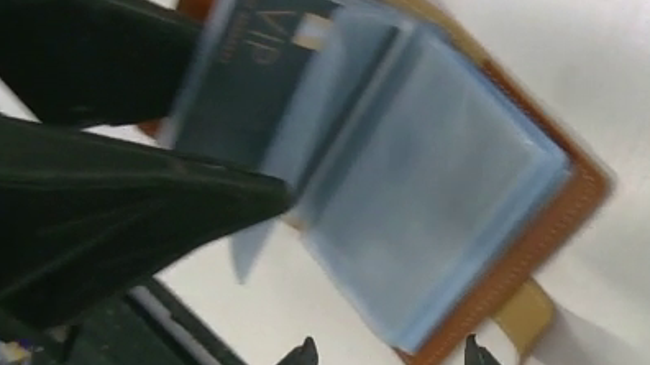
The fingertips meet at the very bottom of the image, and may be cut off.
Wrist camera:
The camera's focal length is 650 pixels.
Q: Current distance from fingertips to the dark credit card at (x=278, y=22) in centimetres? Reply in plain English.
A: The dark credit card at (x=278, y=22) lies roughly 10.7 centimeters from the fingertips.
